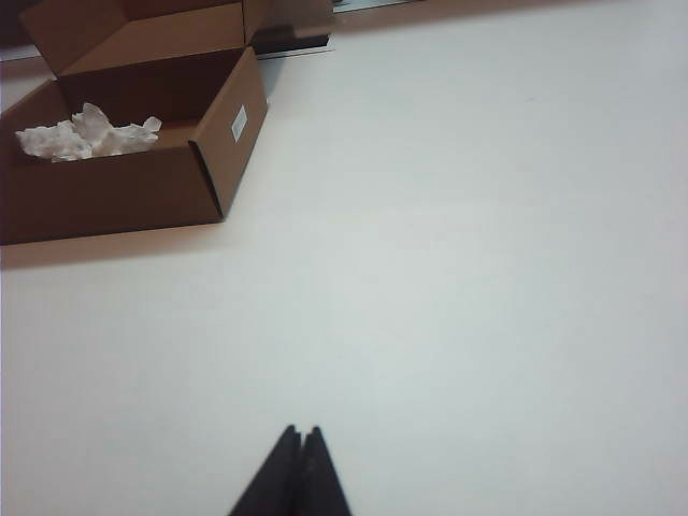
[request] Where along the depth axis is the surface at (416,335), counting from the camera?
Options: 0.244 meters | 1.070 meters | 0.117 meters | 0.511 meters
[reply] 0.244 meters
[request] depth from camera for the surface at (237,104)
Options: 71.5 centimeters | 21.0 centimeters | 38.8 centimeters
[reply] 38.8 centimeters
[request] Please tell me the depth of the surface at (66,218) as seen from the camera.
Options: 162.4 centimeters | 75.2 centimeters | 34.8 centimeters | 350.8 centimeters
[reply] 34.8 centimeters
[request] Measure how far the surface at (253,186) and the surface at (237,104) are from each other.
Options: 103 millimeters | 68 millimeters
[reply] 68 millimeters
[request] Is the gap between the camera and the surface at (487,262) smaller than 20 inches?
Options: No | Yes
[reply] Yes
